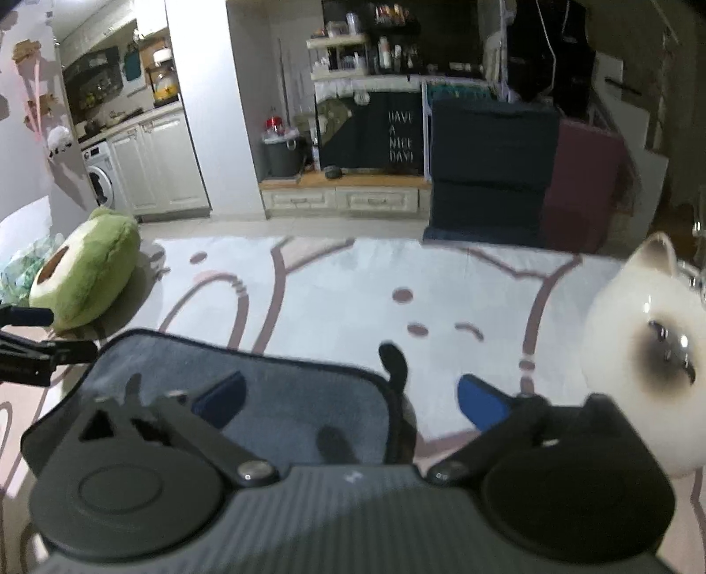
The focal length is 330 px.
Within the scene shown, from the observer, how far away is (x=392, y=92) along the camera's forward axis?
4.863 feet

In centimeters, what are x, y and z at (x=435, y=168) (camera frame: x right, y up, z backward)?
(23.1, 36.7, -84.7)

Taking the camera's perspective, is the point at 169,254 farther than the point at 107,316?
Yes

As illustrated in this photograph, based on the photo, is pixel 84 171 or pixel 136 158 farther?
pixel 136 158

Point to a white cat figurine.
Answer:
(644, 362)

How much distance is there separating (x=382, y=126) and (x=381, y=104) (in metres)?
0.129

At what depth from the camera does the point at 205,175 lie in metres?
1.938

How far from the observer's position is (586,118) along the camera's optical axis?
1.178m

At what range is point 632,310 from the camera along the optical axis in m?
0.158

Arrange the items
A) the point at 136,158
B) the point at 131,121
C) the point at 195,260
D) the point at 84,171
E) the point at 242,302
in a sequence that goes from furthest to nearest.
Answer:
the point at 136,158 → the point at 131,121 → the point at 84,171 → the point at 195,260 → the point at 242,302

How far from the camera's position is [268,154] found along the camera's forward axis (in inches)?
73.28

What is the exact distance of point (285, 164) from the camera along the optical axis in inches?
74.22

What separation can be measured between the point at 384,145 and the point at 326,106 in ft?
1.310

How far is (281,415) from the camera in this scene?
0.207 meters

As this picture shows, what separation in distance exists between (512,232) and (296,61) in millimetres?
1811

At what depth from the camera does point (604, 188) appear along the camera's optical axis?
1.210 metres

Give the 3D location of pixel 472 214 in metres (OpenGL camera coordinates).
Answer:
(0.363, 0.259, -0.927)

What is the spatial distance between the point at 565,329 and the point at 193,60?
2.156 m
